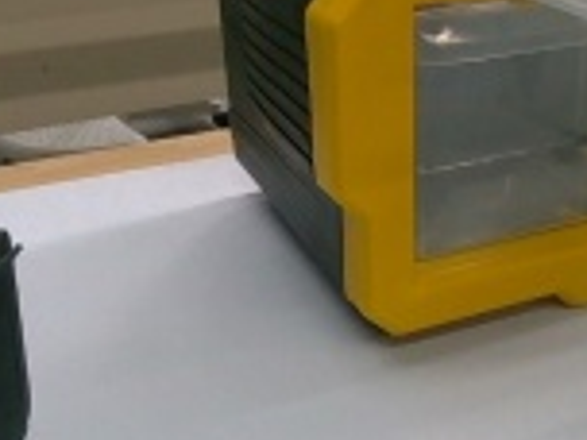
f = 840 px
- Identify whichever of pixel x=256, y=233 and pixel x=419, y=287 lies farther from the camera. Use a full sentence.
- Between pixel x=419, y=287 and pixel x=256, y=233, the one that lies farther from the camera is pixel x=256, y=233.
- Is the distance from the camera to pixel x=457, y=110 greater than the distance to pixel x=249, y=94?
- no
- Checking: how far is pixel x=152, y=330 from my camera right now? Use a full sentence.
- The distance from the camera to pixel x=152, y=330 comes out to 286 mm.
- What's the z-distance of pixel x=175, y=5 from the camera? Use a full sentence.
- The depth of pixel x=175, y=5 is 1418 mm.
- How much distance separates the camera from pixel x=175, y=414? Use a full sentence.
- Pixel x=175, y=414 is at a depth of 242 mm.
